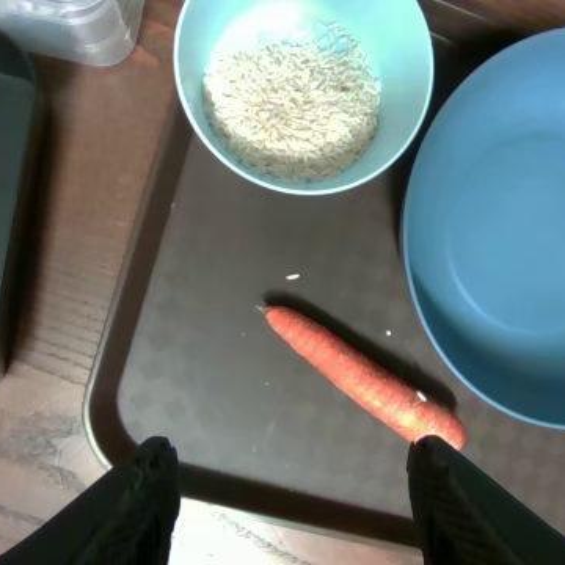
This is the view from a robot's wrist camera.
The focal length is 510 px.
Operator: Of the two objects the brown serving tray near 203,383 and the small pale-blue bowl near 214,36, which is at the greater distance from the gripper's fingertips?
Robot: small pale-blue bowl
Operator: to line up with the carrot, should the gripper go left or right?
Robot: right
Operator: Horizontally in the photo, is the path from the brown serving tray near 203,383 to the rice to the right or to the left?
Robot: right
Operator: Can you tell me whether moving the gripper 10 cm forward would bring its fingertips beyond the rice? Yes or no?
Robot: No.
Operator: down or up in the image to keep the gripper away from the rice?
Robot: down
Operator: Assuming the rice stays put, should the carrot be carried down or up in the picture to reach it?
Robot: up
